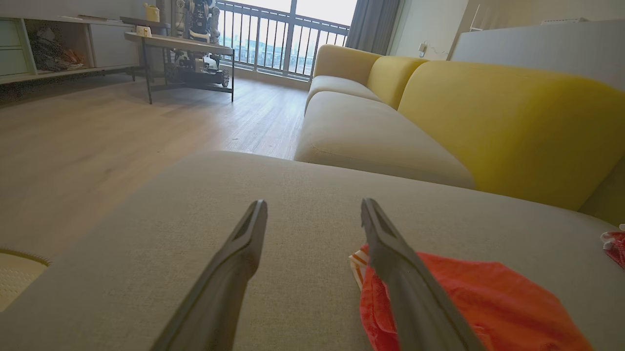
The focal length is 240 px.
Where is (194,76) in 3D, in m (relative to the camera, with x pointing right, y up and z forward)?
(-1.282, 1.186, 2.539)

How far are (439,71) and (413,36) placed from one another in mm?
1558

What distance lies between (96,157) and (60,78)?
1.619 meters

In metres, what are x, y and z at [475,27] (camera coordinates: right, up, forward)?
(1.112, 1.088, 1.578)

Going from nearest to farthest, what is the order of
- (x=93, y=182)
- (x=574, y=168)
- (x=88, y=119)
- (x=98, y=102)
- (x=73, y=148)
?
(x=574, y=168), (x=93, y=182), (x=73, y=148), (x=88, y=119), (x=98, y=102)

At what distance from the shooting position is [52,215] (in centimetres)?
74.3

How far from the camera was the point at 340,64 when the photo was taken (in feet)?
8.928

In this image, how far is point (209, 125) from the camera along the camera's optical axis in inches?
64.81

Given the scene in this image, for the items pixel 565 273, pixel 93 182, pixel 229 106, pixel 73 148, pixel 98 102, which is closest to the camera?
pixel 565 273

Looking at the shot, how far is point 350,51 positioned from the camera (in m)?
2.647

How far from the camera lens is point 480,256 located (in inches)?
12.46

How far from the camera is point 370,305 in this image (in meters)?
0.205

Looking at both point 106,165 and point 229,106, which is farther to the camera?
point 229,106

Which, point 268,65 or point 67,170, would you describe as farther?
point 268,65

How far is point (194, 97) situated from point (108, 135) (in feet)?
3.422

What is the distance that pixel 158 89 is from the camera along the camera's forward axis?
2.059 meters

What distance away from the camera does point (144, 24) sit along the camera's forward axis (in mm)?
2260

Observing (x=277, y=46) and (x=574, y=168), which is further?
(x=277, y=46)

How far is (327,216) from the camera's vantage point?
34.1 centimetres

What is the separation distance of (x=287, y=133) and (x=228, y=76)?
4.895 ft

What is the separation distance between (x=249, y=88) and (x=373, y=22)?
1.939m

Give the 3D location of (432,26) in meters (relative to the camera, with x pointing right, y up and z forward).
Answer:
(1.046, 1.399, 2.032)

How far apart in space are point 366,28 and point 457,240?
12.318 feet
